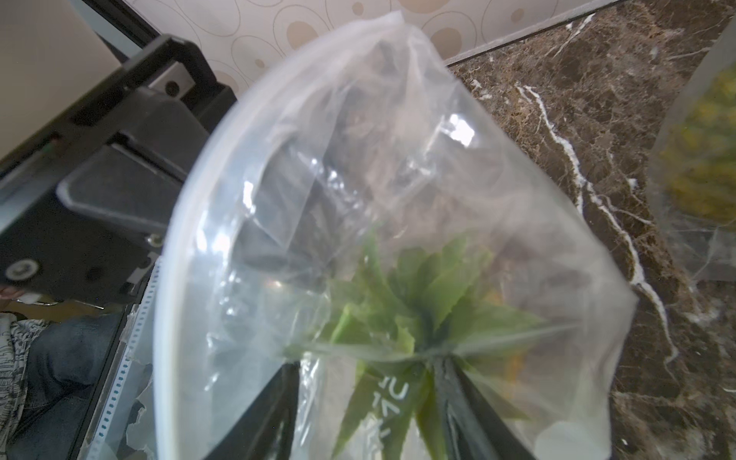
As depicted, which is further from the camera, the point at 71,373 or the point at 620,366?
the point at 71,373

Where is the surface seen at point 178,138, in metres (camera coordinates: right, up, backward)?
(-0.065, 0.029, -0.089)

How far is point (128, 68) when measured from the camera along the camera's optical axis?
0.325ft

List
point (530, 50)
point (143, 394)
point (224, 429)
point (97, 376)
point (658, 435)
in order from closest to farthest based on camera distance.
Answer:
point (224, 429)
point (658, 435)
point (530, 50)
point (143, 394)
point (97, 376)

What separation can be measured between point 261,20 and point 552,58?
452mm

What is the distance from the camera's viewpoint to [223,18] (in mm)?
441

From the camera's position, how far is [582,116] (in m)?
0.293

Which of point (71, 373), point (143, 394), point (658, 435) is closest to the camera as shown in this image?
point (658, 435)

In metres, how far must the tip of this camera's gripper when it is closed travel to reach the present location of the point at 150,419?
0.569

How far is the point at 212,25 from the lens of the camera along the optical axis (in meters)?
0.455

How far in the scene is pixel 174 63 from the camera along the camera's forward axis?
108 millimetres

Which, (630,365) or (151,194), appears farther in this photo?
(630,365)

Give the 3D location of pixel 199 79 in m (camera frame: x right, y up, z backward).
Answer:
(-0.076, 0.063, -0.118)

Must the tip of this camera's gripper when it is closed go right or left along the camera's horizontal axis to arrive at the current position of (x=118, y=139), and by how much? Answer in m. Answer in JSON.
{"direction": "left", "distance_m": 0.084}

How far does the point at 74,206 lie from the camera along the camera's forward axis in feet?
0.248

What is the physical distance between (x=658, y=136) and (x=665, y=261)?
0.378 ft

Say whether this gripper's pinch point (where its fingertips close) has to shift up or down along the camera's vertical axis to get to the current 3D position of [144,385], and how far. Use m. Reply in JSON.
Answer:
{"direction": "down", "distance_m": 0.224}

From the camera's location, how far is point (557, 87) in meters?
0.317

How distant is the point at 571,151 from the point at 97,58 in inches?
14.88

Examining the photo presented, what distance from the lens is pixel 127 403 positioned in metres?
0.487

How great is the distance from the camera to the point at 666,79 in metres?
0.267

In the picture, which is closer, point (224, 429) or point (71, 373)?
point (224, 429)

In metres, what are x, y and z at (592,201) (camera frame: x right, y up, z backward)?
(0.229, 0.026, -0.261)

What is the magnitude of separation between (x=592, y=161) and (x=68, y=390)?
115.6 centimetres

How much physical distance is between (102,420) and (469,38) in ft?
3.130

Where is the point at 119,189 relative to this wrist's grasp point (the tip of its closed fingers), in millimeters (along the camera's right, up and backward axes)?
(-77, 62, 16)
